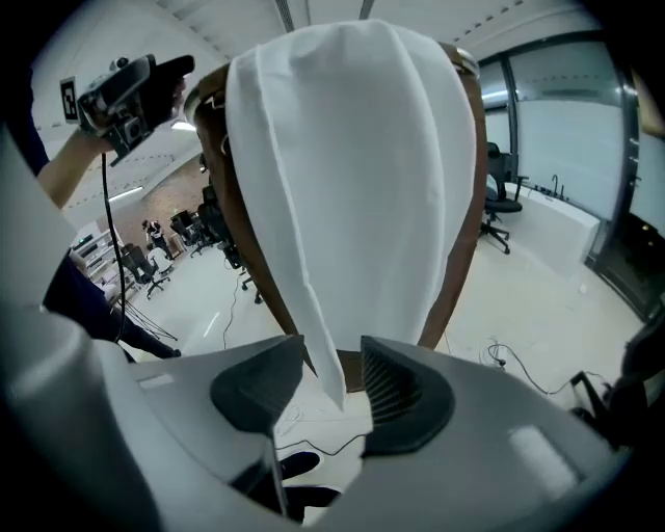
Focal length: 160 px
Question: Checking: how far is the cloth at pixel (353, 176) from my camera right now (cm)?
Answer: roughly 12 cm

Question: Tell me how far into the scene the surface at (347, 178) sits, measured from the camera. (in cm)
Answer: roughly 12 cm

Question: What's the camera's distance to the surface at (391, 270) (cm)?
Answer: roughly 15 cm

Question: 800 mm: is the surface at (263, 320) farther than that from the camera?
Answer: yes

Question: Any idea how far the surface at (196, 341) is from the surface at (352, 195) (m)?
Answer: roughly 1.97 m

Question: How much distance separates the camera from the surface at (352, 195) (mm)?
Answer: roughly 128 mm

